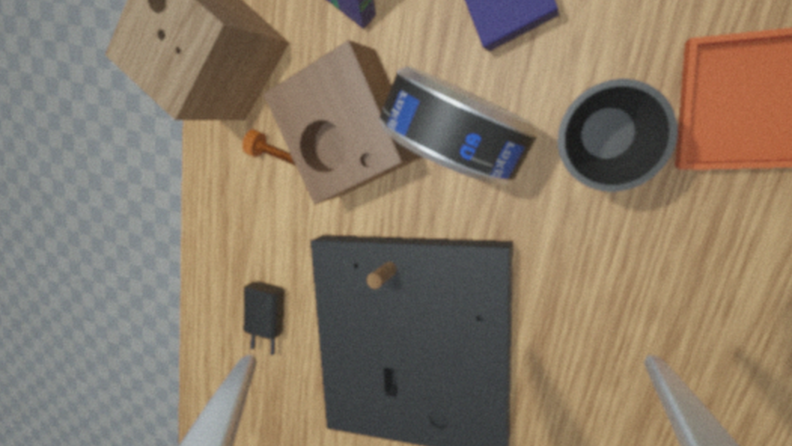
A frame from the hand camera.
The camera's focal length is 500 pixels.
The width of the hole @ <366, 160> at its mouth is 1 cm.
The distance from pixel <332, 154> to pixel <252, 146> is 7 cm.
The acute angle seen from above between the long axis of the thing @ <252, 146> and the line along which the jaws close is 20°.
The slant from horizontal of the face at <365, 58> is 90°.
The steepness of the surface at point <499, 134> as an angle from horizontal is 41°.
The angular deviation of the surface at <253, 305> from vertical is 89°.
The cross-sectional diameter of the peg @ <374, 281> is 1 cm.
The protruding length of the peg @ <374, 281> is 3 cm.
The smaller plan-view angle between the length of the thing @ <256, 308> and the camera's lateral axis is 83°.
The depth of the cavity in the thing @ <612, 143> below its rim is 7 cm.
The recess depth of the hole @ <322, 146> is 2 cm.
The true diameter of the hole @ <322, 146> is 3 cm.
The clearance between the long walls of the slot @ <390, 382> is 1 cm.
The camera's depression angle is 67°.
